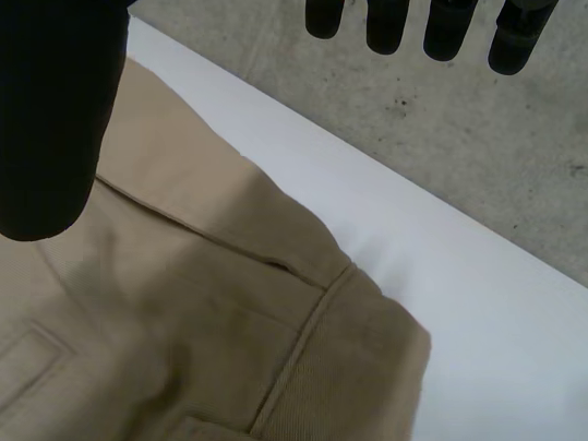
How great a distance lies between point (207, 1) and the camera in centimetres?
58.3

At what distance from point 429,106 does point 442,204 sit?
118mm

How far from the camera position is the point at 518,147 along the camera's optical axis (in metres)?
0.470

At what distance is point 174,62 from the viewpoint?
0.553 meters

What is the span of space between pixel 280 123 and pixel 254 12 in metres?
0.166

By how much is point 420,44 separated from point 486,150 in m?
0.143

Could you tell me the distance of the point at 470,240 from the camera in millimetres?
451

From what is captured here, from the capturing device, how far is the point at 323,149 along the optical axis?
1.651 feet

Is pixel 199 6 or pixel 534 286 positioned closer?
pixel 534 286

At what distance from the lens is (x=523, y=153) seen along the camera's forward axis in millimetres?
470

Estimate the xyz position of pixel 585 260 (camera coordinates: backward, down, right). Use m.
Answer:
(-0.476, 0.045, 0.330)

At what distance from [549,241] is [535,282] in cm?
8.5

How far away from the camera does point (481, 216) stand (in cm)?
51.2

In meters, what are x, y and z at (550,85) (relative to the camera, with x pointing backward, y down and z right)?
(-0.439, -0.142, 0.271)

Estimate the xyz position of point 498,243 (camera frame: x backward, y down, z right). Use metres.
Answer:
(-0.479, 0.026, 0.231)

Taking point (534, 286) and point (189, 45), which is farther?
point (189, 45)

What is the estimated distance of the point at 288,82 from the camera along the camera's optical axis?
566 mm

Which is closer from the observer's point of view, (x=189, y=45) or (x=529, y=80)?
(x=529, y=80)

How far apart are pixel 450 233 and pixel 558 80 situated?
196 mm

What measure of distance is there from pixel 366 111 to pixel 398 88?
49 mm

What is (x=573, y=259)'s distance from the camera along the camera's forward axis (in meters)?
0.482
